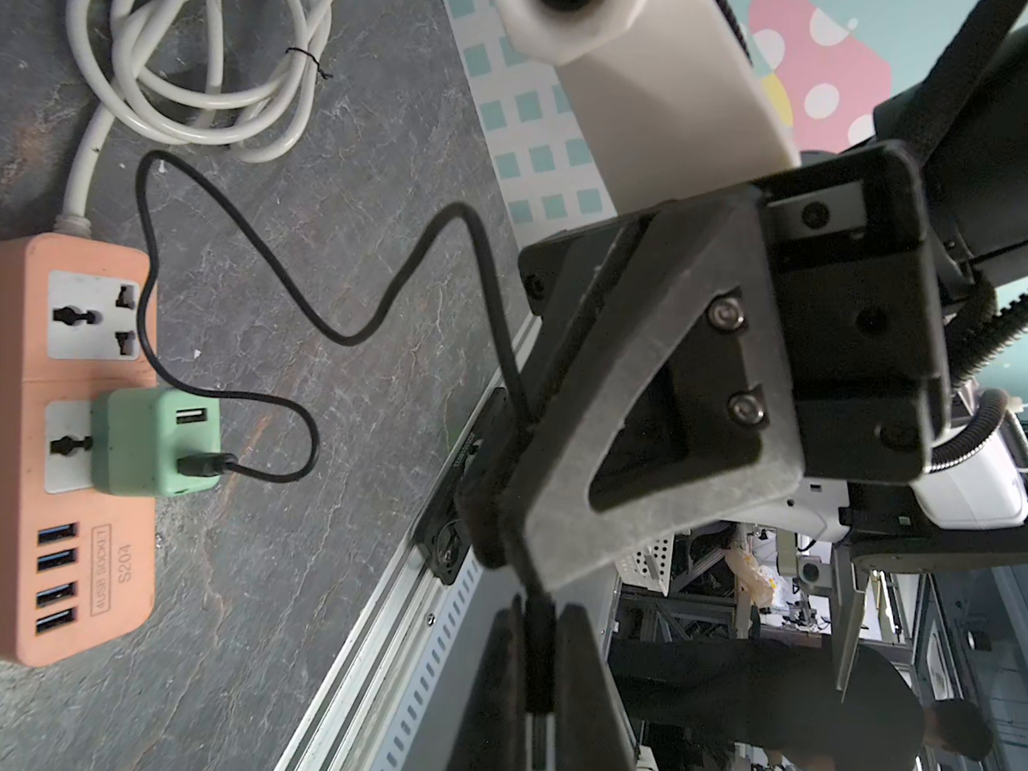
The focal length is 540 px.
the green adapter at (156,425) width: 5.2 centimetres
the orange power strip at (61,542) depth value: 21.1 centimetres
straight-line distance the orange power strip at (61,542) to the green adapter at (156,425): 6.0 centimetres
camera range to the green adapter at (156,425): 20.6 centimetres
